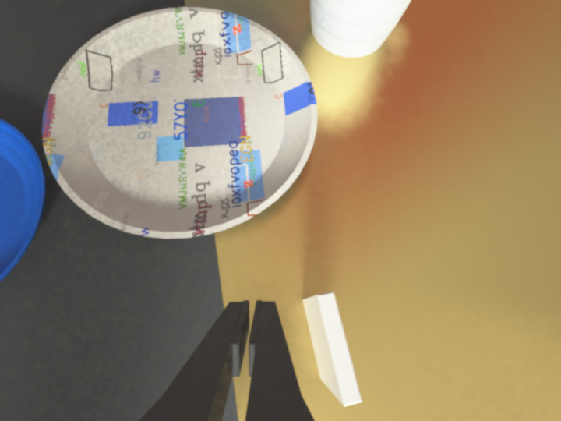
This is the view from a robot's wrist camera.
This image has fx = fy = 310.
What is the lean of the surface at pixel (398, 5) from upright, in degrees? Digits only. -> 4
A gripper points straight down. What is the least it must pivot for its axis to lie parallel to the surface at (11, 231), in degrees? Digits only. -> 90
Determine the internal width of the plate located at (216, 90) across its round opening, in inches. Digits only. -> 7.9
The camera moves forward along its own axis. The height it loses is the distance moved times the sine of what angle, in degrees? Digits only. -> 72
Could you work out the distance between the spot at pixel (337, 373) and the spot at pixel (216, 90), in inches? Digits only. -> 9.0
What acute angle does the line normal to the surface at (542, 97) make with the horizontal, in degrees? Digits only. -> 90
